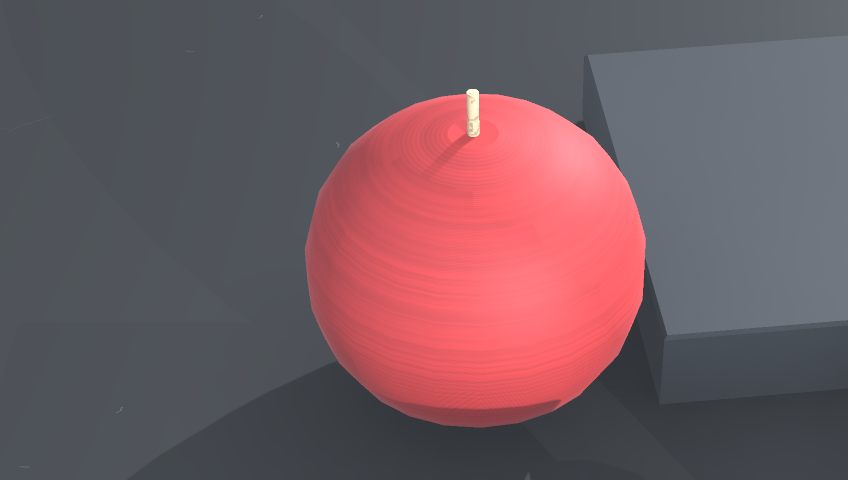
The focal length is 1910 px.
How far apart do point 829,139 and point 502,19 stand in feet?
0.393

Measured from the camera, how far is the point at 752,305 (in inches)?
16.47

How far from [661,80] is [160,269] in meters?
0.135

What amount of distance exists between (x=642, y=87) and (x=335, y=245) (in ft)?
0.410

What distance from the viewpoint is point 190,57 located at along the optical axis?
538 millimetres

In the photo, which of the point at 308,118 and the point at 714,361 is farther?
the point at 308,118

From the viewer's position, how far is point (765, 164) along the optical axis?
45.8cm

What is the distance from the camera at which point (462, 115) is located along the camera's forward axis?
39.7cm

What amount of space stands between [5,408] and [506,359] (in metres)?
0.121

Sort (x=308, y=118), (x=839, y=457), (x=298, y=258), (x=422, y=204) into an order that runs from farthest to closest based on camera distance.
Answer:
1. (x=308, y=118)
2. (x=298, y=258)
3. (x=839, y=457)
4. (x=422, y=204)

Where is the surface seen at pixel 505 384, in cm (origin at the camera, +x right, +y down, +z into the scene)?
(1.6, 2.9, 38.7)

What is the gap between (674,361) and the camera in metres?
0.416

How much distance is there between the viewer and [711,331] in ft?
1.352

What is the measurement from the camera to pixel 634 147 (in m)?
0.464

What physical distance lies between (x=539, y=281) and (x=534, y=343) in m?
0.013

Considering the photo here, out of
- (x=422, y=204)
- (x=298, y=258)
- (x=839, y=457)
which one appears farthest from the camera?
(x=298, y=258)

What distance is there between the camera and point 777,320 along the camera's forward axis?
414 millimetres

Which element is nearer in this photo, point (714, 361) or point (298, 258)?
point (714, 361)

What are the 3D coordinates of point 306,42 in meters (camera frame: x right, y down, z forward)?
(-0.033, -0.056, 0.542)

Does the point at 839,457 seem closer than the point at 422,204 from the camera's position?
No

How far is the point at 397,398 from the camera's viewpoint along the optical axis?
0.397 m

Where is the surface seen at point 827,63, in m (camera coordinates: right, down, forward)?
(0.103, -0.045, 0.490)

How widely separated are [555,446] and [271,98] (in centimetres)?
15.2
